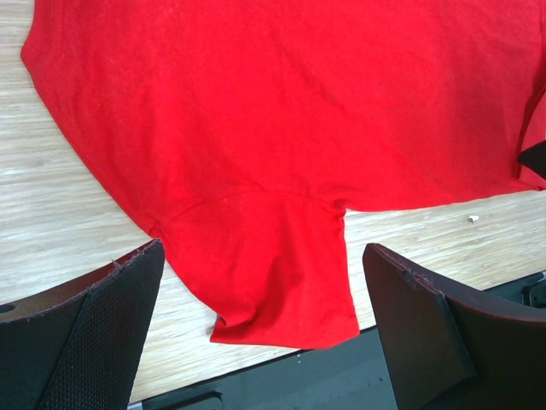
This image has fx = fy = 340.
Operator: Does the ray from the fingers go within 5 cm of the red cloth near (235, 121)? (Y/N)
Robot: N
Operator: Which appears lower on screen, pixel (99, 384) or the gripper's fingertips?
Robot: pixel (99, 384)
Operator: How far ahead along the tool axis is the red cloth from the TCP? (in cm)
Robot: 18.2 cm
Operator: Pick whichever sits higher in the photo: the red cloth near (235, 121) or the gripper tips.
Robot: the red cloth near (235, 121)
